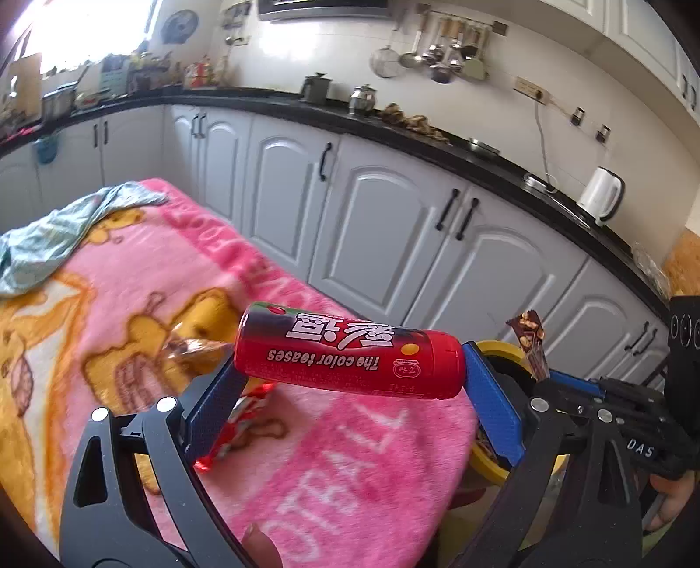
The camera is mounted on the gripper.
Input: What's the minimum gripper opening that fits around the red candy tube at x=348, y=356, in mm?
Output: It measures about 29 millimetres.
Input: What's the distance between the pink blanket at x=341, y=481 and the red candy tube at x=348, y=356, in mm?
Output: Best guess: 157 millimetres.
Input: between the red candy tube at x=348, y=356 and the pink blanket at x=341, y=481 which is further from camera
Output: Probably the pink blanket.
